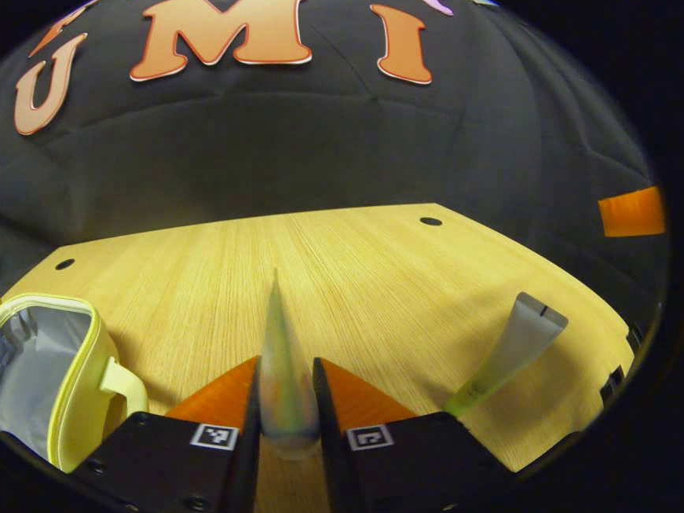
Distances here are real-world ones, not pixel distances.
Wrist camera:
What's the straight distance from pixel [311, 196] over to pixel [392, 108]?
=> 32.2 cm.
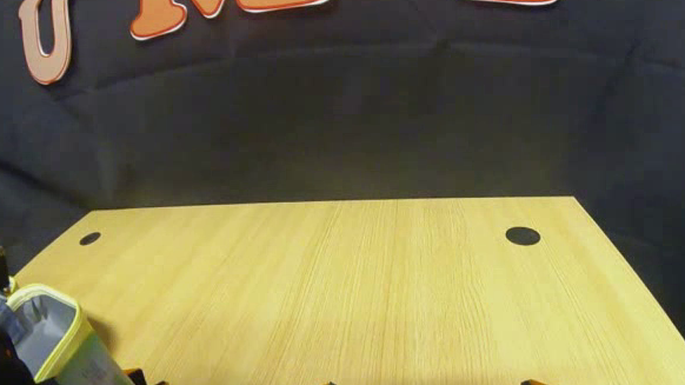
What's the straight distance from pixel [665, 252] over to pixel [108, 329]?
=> 101.4 cm.
